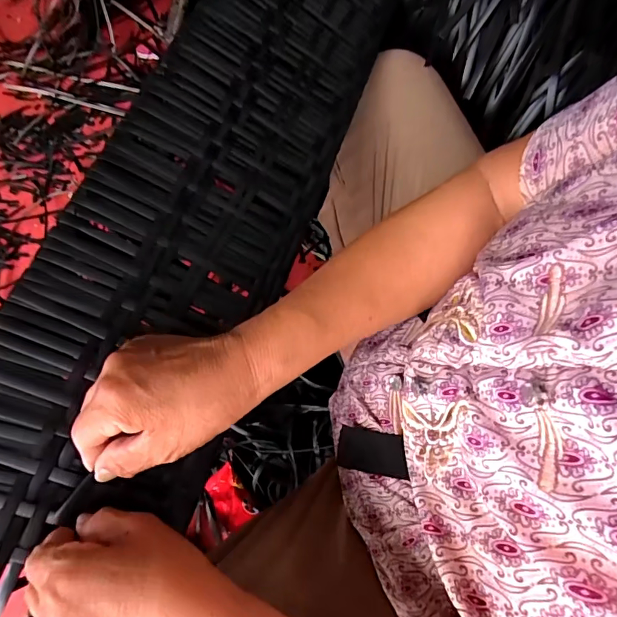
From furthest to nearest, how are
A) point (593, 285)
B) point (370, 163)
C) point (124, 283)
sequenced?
point (370, 163)
point (124, 283)
point (593, 285)

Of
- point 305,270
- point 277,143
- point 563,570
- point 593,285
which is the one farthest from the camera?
point 305,270

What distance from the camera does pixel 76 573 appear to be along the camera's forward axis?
0.735 feet

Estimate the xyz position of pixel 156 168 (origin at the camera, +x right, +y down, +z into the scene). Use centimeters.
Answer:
(-13.1, -11.9, 37.8)

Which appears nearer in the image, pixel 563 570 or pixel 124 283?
pixel 563 570

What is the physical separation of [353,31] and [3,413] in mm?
523

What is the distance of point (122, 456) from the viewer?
26.6cm

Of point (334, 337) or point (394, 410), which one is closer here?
point (334, 337)

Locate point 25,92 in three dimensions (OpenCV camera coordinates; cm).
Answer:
(-69.2, -52.4, 106.4)

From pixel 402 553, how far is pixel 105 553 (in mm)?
199

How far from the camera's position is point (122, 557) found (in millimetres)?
235

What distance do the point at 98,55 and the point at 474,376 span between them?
48.53 inches

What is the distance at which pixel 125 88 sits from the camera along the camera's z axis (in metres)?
1.083

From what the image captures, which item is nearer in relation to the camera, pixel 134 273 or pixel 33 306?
pixel 33 306

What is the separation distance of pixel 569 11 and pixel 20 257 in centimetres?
98.8

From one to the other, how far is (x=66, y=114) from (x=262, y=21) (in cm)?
79.2

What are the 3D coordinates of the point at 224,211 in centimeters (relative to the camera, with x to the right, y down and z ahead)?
(-7.6, -8.6, 39.7)

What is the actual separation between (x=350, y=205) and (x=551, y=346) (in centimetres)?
42.7

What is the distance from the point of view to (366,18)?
54.3 centimetres

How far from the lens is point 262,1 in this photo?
47.4 centimetres

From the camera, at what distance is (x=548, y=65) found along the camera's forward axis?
1.731 feet

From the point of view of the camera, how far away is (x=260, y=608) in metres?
0.243

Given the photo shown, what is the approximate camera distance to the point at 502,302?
0.229m
